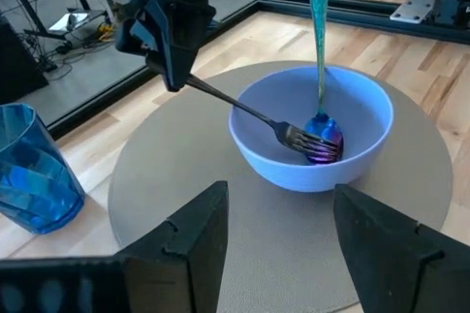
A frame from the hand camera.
Suppose the picture is rotated 180 degrees. Which side of the gripper would the iridescent spoon @ column 323, row 127 then be on, left or right?
Answer:
Left.
Someone sees this photo reflected in a mirror. Which half, right or left, should they look at to find the iridescent spoon @ column 323, row 127?
Answer:
Left.
